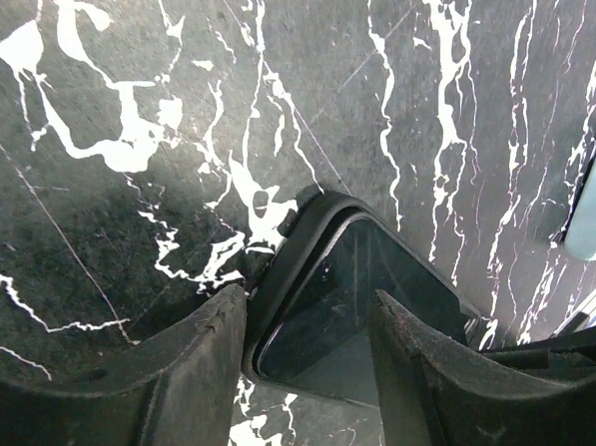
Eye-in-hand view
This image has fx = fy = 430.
Query: Which way should I jog the tool to line it up with the phone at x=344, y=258, left or right?
Result: Right
Query: what's the forward distance to the phone from the fingertips along the tool axis
Give it in centimeters.
Result: Approximately 1.6 centimeters
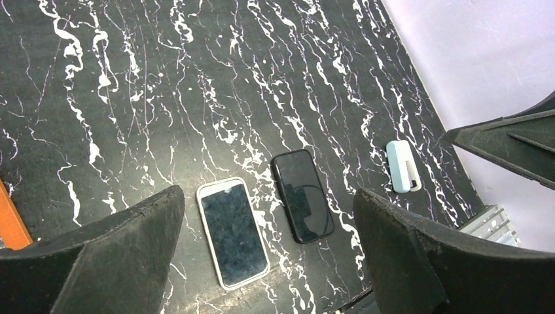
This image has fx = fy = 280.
Query: Which way should I jog the tool to line it up with the phone at x=237, y=248, left or right?
Result: Left
Query: what's the forward distance to the phone at x=237, y=248 from the fingertips along the tool axis
Give it in centimeters.
Result: Approximately 7.9 centimeters
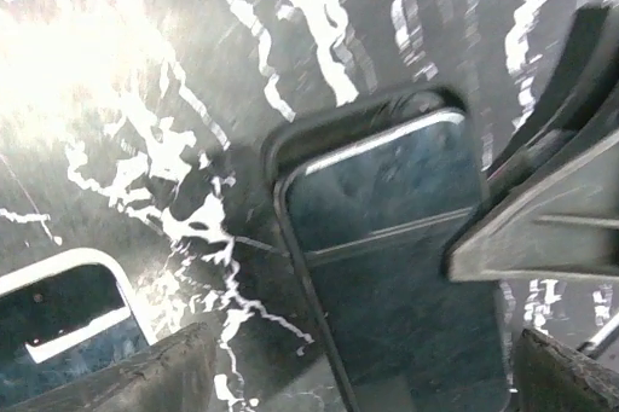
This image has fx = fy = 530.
Query: what's the forward distance to the phone at x=379, y=201 from the fingertips along the tool axis
Give it in centimeters.
Result: Approximately 4.6 centimeters
